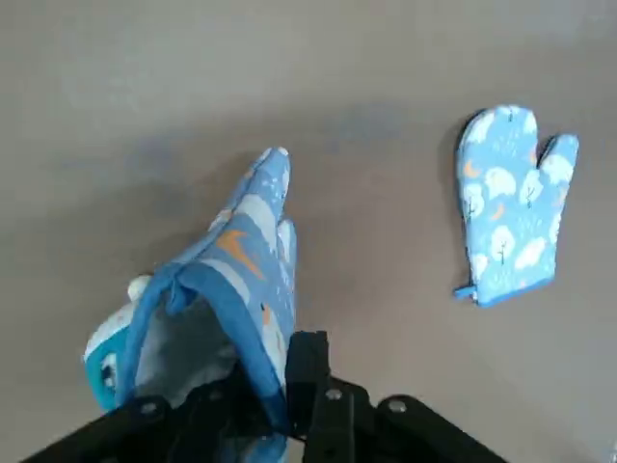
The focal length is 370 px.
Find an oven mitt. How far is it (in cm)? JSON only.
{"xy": [513, 190], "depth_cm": 46.0}
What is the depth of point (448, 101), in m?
0.418
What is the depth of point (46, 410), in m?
0.416
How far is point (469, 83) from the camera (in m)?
0.417
